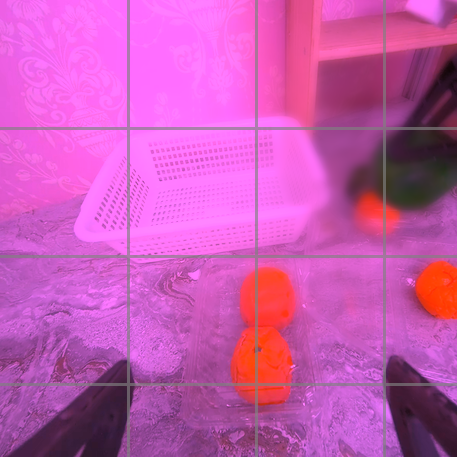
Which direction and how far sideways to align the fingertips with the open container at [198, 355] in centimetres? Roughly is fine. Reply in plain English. The horizontal offset in the image from the tool tip to the open container at [198, 355] is 8 cm to the left.
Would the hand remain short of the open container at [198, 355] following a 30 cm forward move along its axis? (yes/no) No
